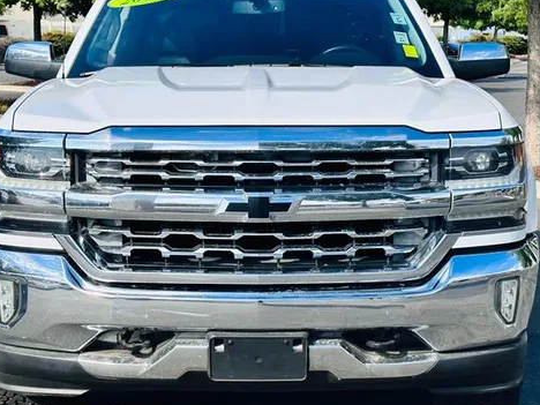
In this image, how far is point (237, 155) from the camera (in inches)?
169

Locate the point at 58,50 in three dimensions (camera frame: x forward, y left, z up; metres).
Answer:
(43.32, 7.68, 5.53)

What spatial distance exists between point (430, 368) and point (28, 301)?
1.49 metres

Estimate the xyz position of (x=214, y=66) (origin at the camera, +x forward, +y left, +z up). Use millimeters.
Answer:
(5668, 266, 646)

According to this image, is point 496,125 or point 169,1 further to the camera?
point 169,1

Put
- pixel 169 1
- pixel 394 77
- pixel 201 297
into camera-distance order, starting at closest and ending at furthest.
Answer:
pixel 201 297 < pixel 394 77 < pixel 169 1

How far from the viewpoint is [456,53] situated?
6.47 meters

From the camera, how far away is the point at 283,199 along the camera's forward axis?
4290 mm

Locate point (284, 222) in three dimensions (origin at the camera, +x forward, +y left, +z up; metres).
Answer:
(4.31, -0.05, -0.07)

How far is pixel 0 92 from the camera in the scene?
3164 cm

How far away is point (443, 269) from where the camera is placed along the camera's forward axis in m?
4.37

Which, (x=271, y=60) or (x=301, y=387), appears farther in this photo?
(x=271, y=60)

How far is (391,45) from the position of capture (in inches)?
234

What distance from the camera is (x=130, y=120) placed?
4.36 m

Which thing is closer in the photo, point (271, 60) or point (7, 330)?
point (7, 330)

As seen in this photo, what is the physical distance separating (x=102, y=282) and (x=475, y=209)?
139 centimetres

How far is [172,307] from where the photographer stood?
167 inches

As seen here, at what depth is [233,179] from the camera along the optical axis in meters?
4.31

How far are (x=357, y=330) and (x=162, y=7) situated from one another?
2.46m

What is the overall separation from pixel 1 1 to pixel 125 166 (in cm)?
3173

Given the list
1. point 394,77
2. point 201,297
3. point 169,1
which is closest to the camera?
point 201,297

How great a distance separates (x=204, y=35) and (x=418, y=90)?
146 centimetres

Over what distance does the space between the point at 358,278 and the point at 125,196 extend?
89 cm
